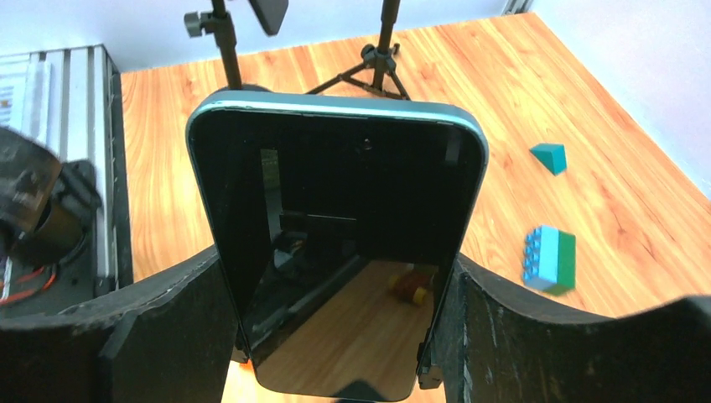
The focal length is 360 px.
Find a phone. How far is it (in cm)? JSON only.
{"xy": [339, 178], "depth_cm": 9.2}
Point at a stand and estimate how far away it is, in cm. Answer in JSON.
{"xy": [378, 60], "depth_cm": 45.3}
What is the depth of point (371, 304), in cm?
12.2
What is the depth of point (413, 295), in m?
0.118
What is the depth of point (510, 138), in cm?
49.9
